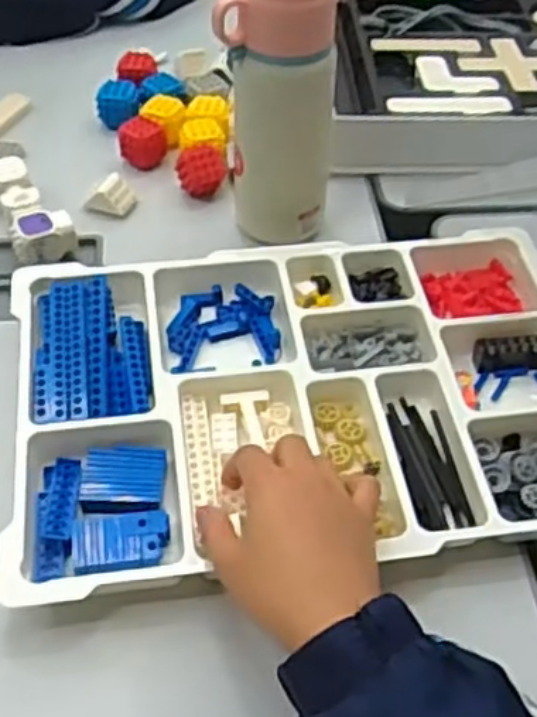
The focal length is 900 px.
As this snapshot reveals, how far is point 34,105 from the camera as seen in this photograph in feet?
2.761

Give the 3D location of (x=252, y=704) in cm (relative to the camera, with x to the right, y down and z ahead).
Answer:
(-0.9, 18.5, 47.1)

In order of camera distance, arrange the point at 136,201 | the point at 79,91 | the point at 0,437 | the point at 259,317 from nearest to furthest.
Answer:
the point at 0,437 < the point at 259,317 < the point at 136,201 < the point at 79,91

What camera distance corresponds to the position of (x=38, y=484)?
51.5cm

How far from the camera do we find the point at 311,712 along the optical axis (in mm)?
381

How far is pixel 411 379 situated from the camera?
58.6cm

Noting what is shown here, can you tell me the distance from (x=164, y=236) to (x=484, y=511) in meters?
0.343

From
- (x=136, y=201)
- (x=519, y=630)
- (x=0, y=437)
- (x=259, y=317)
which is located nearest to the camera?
(x=519, y=630)

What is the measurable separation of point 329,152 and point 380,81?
82mm

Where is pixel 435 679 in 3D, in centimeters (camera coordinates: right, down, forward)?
(7.0, 13.5, 37.0)

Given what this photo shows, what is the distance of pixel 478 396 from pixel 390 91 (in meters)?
0.318

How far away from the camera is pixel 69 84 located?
86.8cm

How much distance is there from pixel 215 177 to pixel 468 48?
0.943 ft

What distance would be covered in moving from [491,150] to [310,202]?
0.550 ft

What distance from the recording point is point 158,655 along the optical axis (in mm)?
488

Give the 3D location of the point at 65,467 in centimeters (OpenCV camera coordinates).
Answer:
(-11.9, 6.4, 52.5)

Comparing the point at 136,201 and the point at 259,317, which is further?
the point at 136,201

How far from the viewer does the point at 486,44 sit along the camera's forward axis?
851 mm

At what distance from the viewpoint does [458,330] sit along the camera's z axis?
0.611 m

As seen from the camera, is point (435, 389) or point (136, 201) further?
point (136, 201)

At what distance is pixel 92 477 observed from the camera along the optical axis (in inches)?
20.61

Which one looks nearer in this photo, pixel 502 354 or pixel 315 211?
pixel 502 354

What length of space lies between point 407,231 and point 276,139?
0.488 feet
